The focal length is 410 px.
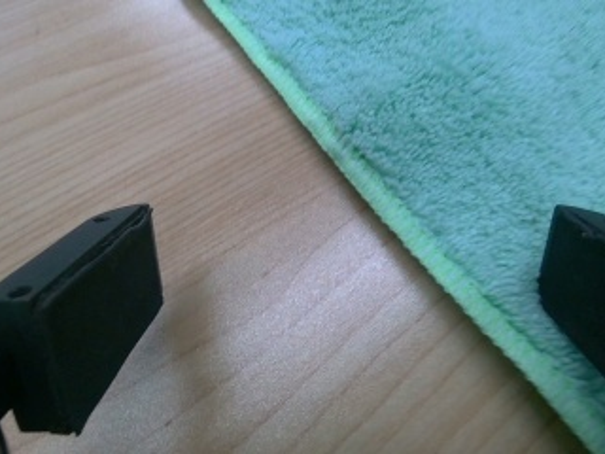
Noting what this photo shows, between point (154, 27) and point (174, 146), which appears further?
point (154, 27)

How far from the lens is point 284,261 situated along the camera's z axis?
10.8cm

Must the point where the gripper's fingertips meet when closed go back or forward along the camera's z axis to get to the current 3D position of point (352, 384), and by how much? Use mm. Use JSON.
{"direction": "back", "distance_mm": 17}

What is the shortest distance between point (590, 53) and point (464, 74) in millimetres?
47

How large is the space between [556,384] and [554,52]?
0.347 feet

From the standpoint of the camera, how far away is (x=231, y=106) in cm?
13.2

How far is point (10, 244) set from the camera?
0.388ft

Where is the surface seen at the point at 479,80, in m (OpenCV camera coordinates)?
(0.051, -0.042, 0.116)

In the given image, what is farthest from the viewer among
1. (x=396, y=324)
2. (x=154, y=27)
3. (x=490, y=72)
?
(x=154, y=27)

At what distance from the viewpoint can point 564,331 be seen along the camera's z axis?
0.267 feet

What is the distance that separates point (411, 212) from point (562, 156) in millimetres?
42

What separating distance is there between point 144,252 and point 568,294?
8.4 cm

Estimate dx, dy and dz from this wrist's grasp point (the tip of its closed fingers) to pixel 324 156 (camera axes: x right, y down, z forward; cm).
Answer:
(-0.9, -2.3, 1.0)

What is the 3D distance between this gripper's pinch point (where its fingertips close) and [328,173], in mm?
21

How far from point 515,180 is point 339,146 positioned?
0.156 feet

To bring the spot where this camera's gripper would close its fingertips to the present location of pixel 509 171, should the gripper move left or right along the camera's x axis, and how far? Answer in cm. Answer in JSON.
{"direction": "right", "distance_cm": 3.6}

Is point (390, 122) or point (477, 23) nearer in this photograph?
point (390, 122)

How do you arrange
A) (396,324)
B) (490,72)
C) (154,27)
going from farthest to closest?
1. (154,27)
2. (490,72)
3. (396,324)

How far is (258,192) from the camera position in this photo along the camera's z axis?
118 millimetres

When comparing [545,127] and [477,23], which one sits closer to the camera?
[545,127]

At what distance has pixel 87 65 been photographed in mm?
147

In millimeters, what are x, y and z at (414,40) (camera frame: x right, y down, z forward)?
(37, -61, 133)

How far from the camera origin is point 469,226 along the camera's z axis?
0.306 ft

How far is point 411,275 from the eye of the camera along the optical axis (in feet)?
0.338

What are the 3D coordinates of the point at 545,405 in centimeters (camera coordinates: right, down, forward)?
(5.1, 3.8, 8.3)

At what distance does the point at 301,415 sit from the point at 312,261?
37 millimetres

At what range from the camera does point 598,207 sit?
94 millimetres
